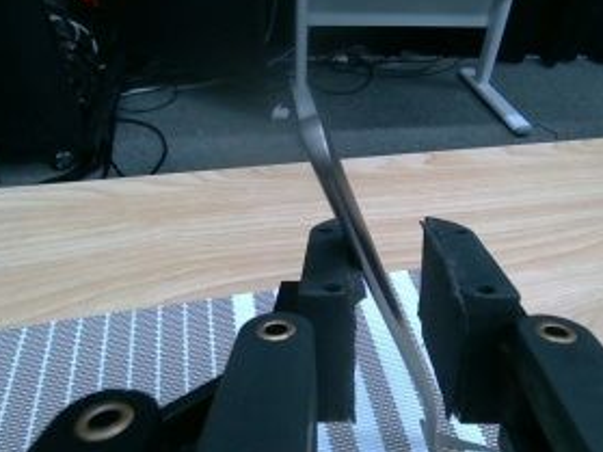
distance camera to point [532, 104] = 1.76 metres
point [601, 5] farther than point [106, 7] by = 0.29 metres
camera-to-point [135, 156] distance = 1.42 metres
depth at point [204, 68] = 1.58 metres
